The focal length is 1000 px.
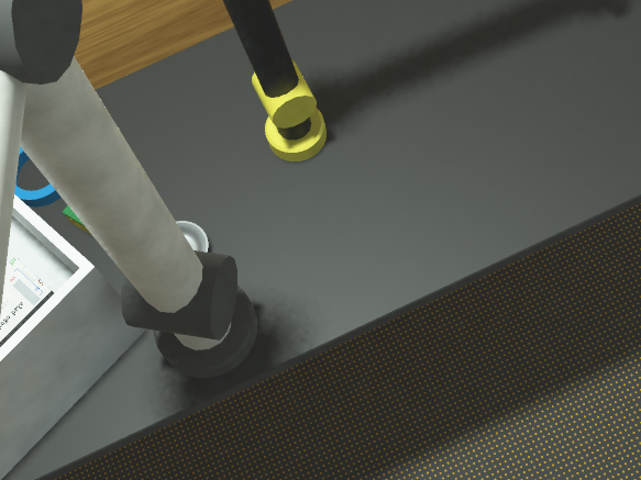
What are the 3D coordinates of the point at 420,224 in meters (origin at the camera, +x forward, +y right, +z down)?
(1.388, 0.138, -0.021)

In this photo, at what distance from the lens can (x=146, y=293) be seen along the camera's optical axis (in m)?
1.136

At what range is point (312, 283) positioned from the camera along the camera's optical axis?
1.373m

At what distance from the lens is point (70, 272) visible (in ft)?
4.679

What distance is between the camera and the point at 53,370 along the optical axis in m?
1.252

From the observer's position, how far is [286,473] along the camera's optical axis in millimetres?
1937

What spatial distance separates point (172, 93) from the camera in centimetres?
153.2

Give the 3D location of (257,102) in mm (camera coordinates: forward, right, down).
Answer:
(1504, -94, -206)

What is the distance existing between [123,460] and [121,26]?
0.851 meters

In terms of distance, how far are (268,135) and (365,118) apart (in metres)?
0.146

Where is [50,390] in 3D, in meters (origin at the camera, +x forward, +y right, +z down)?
(1.275, -0.345, 0.192)

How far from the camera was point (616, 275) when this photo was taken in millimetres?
2012

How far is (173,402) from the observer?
133.0 centimetres

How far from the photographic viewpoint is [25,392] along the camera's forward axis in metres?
1.233

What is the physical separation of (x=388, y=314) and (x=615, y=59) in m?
0.503
